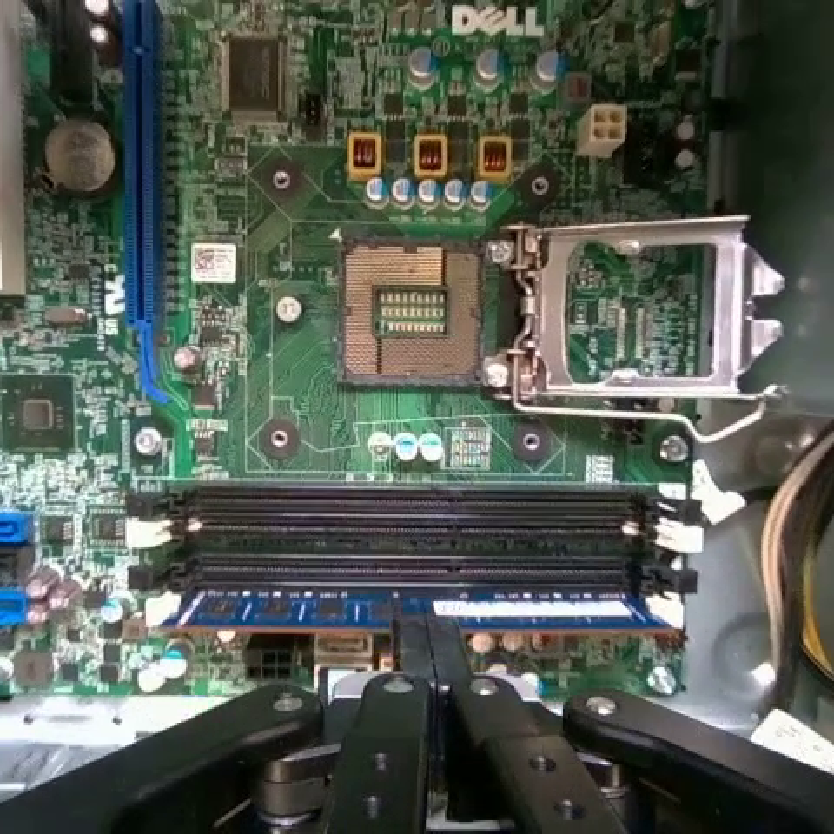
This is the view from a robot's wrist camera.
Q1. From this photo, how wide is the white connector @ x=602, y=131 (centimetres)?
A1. About 1.3 cm.

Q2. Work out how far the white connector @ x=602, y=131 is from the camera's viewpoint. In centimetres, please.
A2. About 18.8 cm.

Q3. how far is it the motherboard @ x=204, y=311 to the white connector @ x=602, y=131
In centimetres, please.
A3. About 12.3 cm.

